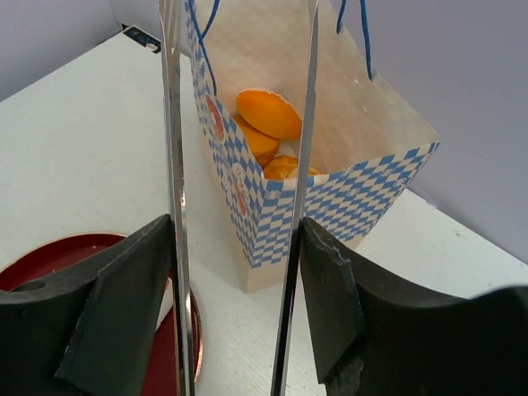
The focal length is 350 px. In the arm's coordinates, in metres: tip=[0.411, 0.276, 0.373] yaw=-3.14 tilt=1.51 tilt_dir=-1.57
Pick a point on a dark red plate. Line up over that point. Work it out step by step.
Dark red plate: at (59, 253)
Spot straight below the gripper: (233, 362)
Offset right in the image ≈ -0.249 m
Offset up in the image ≈ 0.131 m
Image right, in the arm's axes = (cos(yaw), sin(yaw)) = (cos(-3.14), sin(-3.14)) = (-1.000, -0.002)
Image up, in the arm's axes = (-sin(yaw), cos(yaw)) = (0.002, -1.000)
Move = offset right · image right + offset up · image up = -0.249 · (-1.000, -0.002) + 0.131 · (0.002, -1.000) = (0.249, -0.131) m
New position = tip + move = (0.411, 0.276) + (0.249, -0.131) = (0.660, 0.145) m
Distance to move = √(0.249² + (-0.131)²) = 0.281 m
Lined up before moving (within 0.02 m)? 0.281 ≥ 0.02, so no
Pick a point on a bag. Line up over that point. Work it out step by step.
Bag: at (372, 143)
Spot straight below the gripper: (233, 362)
Offset right in the image ≈ 0.137 m
Offset up in the image ≈ 0.174 m
Image right, in the arm's axes = (cos(yaw), sin(yaw)) = (cos(-3.14), sin(-3.14)) = (-1.000, -0.002)
Image up, in the arm's axes = (-sin(yaw), cos(yaw)) = (0.002, -1.000)
Move = offset right · image right + offset up · image up = 0.137 · (-1.000, -0.002) + 0.174 · (0.002, -1.000) = (-0.137, -0.174) m
New position = tip + move = (0.411, 0.276) + (-0.137, -0.174) = (0.274, 0.102) m
Distance to move = √((-0.137)² + (-0.174)²) = 0.221 m
Lined up before moving (within 0.02 m)? 0.221 ≥ 0.02, so no
